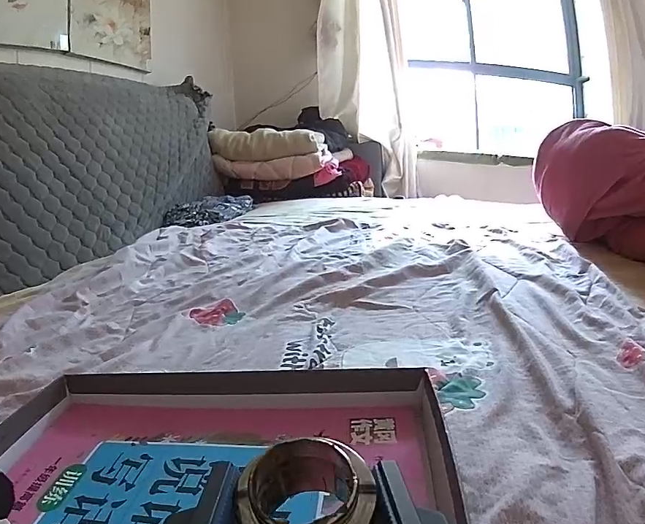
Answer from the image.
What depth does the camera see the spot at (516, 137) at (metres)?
About 3.325 m.

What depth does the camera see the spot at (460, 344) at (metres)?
About 0.430 m.

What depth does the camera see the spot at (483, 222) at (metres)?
About 1.120 m.

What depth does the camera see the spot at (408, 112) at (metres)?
About 2.668 m.

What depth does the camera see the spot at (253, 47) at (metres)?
About 2.785 m.

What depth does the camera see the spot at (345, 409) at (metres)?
About 0.306 m.

